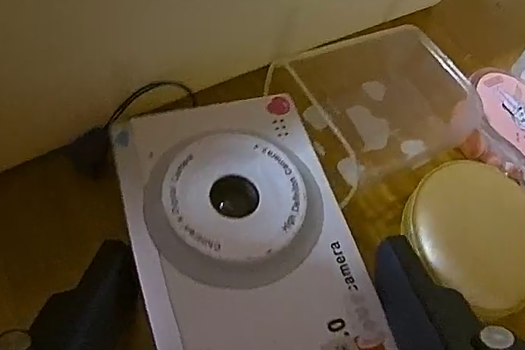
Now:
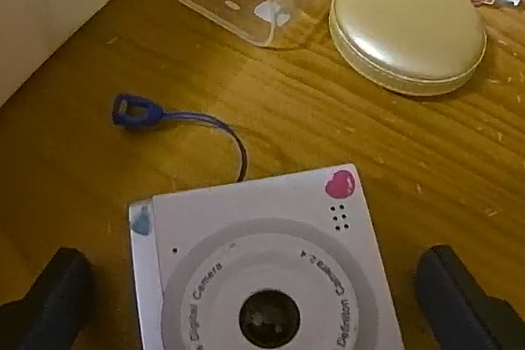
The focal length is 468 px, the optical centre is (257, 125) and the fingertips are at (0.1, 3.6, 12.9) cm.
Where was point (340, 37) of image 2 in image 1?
[408, 227]
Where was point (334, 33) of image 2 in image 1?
[405, 220]
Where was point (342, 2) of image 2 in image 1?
[425, 194]
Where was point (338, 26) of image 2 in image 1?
[411, 215]
